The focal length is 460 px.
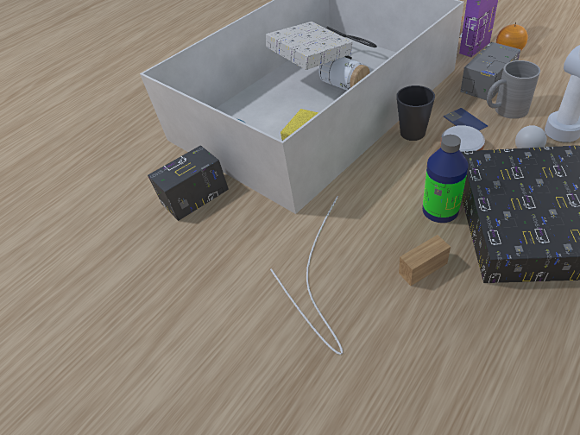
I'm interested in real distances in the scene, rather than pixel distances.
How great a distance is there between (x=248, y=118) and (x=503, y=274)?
0.671 metres

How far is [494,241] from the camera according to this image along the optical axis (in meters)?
0.693

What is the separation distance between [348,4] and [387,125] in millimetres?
447

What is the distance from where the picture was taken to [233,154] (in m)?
0.898

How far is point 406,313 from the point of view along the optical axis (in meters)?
0.702

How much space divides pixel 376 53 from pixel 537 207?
2.223 ft

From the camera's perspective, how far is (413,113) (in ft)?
2.993

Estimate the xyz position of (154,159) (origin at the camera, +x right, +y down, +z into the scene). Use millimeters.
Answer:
(-297, -129, 1045)

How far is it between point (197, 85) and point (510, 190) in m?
0.712

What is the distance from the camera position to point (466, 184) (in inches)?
31.58

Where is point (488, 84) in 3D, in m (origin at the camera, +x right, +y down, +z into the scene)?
(0.443, -0.299, 1.006)

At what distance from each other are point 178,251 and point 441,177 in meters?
0.479

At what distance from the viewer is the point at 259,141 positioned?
0.799 meters

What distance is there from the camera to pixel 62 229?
3.061 feet

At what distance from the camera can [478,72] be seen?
1.004 meters

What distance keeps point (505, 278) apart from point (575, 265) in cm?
10.1

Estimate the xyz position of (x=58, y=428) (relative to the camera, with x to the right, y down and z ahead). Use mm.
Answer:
(-319, 292, 663)

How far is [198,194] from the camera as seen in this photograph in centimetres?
90.1
